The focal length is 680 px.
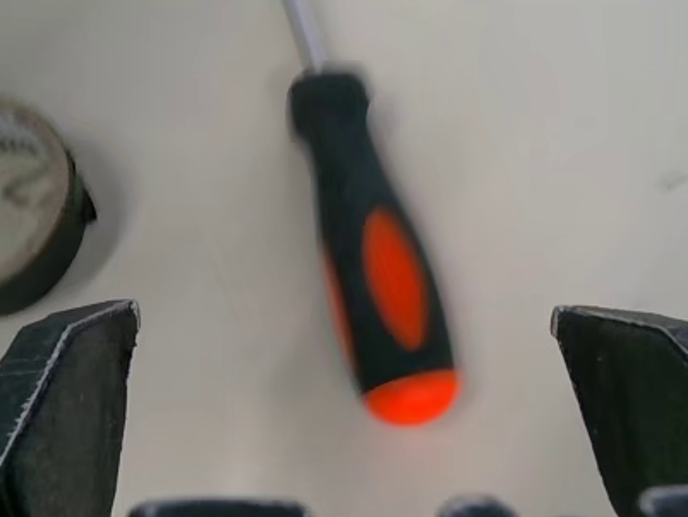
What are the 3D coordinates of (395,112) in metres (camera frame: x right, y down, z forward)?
(0.014, -0.041, 0.195)

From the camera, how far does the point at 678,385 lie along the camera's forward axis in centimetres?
7.5

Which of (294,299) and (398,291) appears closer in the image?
(398,291)

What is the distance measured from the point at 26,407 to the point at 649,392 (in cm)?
6.9

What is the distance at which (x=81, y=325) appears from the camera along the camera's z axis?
0.080m

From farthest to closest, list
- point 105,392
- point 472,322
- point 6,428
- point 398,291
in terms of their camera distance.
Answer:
1. point 472,322
2. point 398,291
3. point 105,392
4. point 6,428

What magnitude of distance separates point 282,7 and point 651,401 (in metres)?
0.163

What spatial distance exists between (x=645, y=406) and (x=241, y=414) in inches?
3.88

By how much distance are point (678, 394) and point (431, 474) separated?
3.46 inches

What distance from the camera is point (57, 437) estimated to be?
0.217 ft

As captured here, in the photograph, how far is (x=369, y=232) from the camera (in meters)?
0.156

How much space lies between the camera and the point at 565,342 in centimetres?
10.8

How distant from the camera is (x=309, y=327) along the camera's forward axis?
0.168m

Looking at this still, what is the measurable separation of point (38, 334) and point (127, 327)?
0.085 feet

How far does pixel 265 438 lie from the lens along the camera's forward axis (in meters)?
0.156

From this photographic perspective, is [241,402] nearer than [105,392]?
No

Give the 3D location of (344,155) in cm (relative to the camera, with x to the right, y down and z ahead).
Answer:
(0.0, -2.5, 16.9)

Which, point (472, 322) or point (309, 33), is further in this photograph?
point (309, 33)

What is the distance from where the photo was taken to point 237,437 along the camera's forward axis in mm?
156

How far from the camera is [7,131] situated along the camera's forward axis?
172 mm

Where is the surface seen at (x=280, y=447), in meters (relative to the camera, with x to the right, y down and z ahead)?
(-0.015, 0.044, 0.156)

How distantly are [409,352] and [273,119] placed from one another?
0.272 ft

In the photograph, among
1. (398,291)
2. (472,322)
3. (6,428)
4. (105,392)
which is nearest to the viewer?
(6,428)
